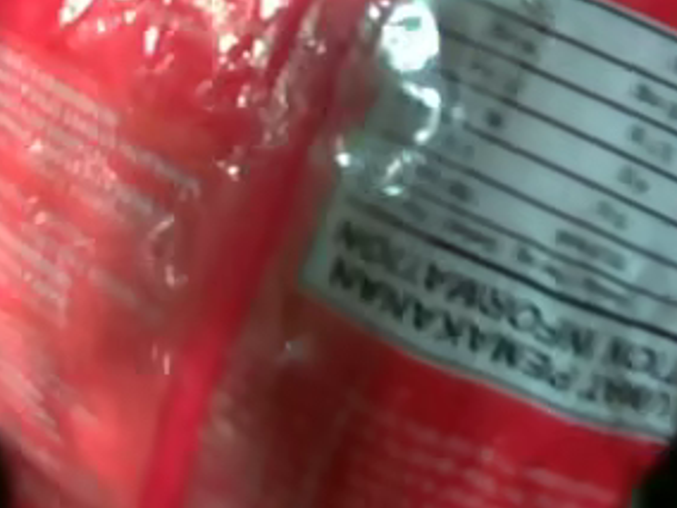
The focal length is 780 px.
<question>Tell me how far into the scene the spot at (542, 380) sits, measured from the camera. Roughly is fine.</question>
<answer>6 cm</answer>
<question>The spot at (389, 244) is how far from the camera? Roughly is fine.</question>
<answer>6 cm</answer>
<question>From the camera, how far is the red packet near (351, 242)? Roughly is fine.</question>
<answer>6 cm</answer>
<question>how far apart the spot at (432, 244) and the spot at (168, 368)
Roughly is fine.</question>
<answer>3 cm</answer>
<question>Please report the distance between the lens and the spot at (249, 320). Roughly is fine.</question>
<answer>7 cm</answer>
